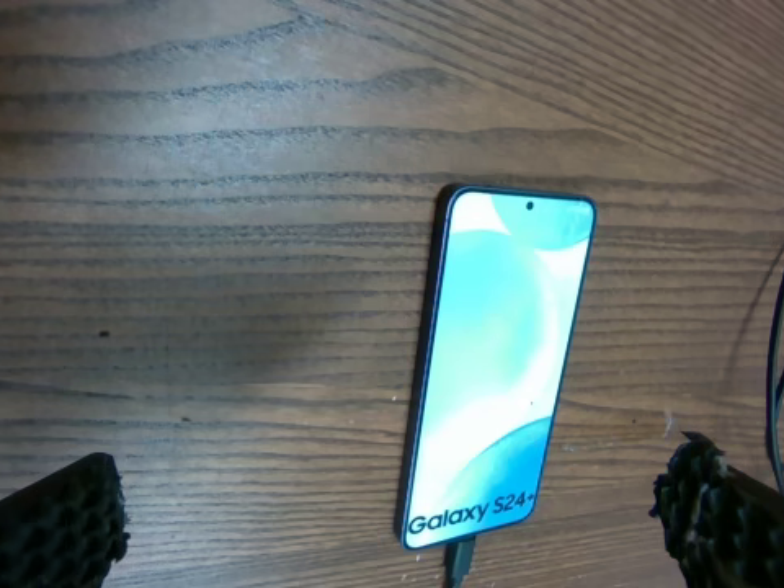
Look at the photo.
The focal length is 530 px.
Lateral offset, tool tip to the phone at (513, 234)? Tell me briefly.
5.3 centimeters right, approximately.

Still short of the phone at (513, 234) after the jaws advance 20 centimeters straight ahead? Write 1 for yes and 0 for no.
0

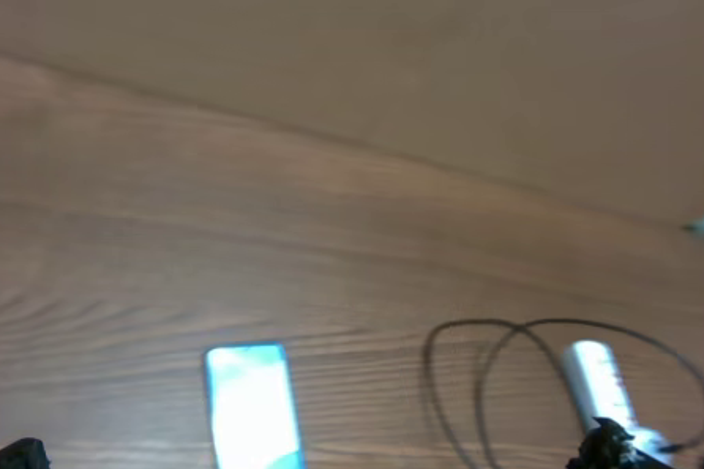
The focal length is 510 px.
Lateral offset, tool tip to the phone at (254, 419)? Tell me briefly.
4.0 centimeters left, approximately.

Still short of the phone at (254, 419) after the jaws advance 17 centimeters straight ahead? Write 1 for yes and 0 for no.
1

